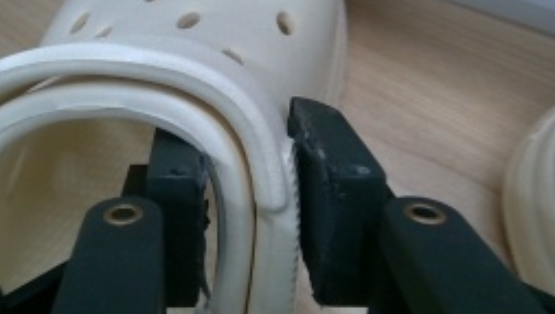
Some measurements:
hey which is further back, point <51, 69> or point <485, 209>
Point <485, 209>.
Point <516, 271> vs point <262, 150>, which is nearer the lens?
Point <262, 150>.
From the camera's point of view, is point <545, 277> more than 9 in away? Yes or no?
No.
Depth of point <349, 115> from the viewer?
7.4 in.
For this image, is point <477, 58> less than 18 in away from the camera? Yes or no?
Yes.
